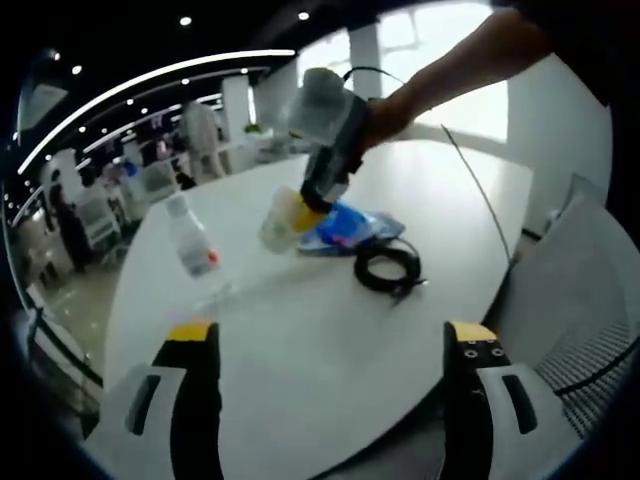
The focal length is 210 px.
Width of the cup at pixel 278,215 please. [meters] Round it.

0.06 m

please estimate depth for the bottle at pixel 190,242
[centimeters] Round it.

24 cm

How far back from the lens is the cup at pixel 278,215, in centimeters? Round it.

28 cm

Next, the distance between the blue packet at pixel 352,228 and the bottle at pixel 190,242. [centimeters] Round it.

27 cm

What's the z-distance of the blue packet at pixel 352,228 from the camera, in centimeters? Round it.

38 cm

